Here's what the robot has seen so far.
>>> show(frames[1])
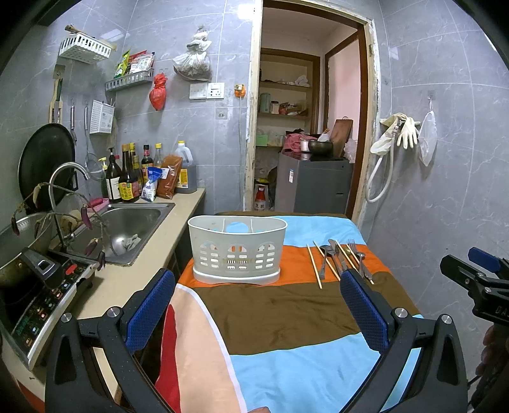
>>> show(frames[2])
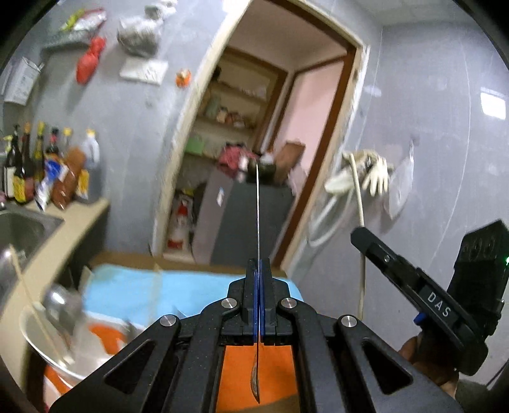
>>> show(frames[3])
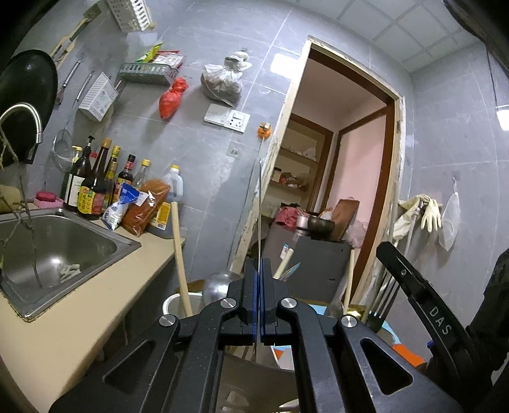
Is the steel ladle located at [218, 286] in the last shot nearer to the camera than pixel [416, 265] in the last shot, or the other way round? the steel ladle located at [218, 286] in the last shot
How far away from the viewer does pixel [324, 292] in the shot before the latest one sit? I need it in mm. 957 mm
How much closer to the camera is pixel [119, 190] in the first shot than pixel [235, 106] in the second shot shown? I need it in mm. 1133 mm
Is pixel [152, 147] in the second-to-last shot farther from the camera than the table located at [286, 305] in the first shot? yes
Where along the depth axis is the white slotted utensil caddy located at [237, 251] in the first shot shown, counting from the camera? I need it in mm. 350 mm
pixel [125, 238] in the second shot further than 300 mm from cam yes
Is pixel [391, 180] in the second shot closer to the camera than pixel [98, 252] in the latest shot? no
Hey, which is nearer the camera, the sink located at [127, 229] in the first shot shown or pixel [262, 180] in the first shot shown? the sink located at [127, 229] in the first shot shown
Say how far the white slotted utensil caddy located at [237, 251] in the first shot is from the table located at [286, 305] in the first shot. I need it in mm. 139 mm
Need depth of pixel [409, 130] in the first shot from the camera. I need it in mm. 652 mm
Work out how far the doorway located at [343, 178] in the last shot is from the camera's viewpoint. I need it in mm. 1731 mm
